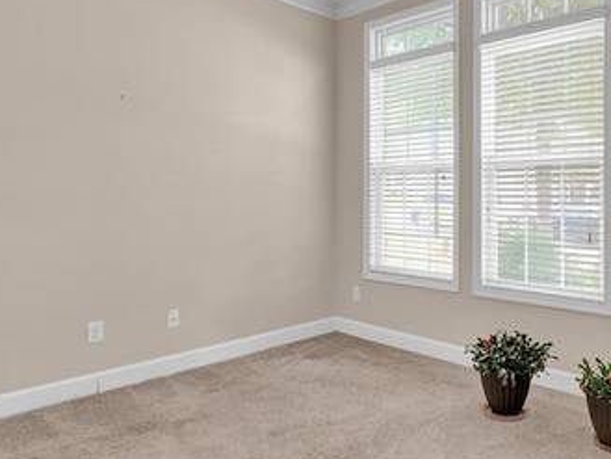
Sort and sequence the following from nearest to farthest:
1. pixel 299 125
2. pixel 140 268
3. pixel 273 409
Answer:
1. pixel 273 409
2. pixel 140 268
3. pixel 299 125

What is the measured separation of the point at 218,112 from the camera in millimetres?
4092

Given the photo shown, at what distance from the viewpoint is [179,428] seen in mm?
3079

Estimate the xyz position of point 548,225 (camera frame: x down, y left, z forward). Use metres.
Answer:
(-0.02, -1.54, 3.21)

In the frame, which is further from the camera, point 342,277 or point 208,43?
point 342,277

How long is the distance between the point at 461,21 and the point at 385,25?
31.9 inches

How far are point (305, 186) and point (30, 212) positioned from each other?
1.98 metres

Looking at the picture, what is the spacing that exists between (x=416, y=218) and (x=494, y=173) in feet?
2.64

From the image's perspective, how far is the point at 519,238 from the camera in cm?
340

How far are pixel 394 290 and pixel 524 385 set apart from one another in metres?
1.62

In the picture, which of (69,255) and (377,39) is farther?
(377,39)

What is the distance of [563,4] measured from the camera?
10.1 feet

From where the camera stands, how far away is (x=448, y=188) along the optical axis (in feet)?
12.8

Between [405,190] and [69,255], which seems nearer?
[69,255]

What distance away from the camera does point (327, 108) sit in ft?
15.6

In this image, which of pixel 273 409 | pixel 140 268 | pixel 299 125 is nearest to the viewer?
pixel 273 409

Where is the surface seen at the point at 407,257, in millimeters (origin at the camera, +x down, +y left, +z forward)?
(218, -820, 4234)

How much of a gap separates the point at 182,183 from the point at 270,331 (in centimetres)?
135

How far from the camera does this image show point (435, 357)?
13.0ft

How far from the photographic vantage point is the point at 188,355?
4.01m

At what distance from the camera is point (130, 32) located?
367 cm

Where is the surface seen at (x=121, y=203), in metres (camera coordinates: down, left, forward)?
(-0.18, 1.10, 3.71)

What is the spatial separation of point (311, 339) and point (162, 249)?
4.81ft
